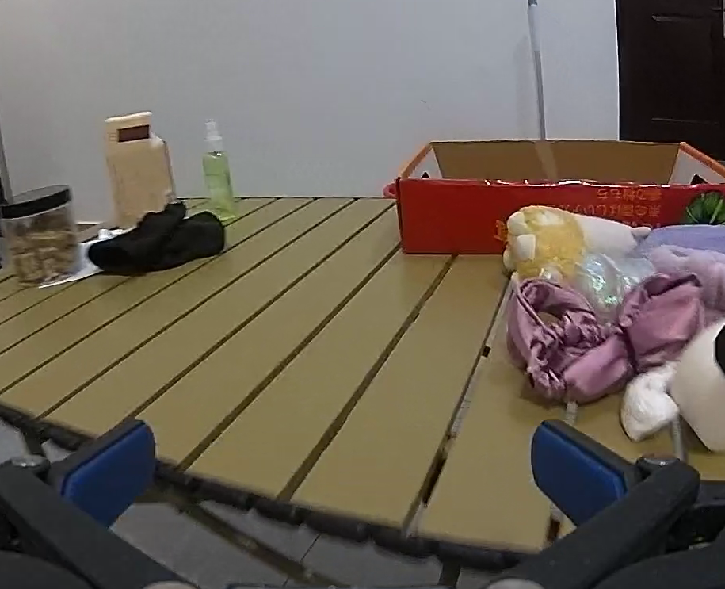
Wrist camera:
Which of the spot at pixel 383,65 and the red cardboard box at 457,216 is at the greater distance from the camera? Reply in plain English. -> Given the spot at pixel 383,65 and the red cardboard box at 457,216, the farther one from the lens is the spot at pixel 383,65.
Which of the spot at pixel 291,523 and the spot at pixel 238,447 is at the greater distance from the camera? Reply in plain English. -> Given the spot at pixel 291,523 and the spot at pixel 238,447, the farther one from the lens is the spot at pixel 238,447.
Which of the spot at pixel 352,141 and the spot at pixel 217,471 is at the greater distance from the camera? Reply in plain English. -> Given the spot at pixel 352,141 and the spot at pixel 217,471, the farther one from the lens is the spot at pixel 352,141.
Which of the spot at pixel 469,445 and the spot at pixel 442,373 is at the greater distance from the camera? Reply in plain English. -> Given the spot at pixel 469,445 and the spot at pixel 442,373, the farther one from the lens is the spot at pixel 442,373.
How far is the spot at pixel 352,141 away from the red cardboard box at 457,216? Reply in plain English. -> Measured point to point, the spot at pixel 352,141 and the red cardboard box at 457,216 are 1450 millimetres apart.
